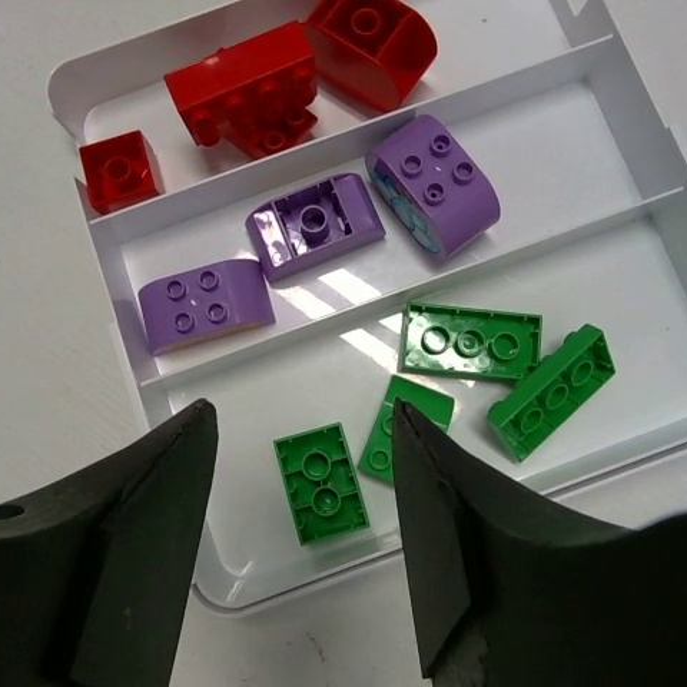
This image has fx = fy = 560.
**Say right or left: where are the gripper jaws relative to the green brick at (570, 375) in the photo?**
left

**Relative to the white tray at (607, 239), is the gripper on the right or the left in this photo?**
left

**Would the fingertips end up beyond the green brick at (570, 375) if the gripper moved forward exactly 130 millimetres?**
Yes

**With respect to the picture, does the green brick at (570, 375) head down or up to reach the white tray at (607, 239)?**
up

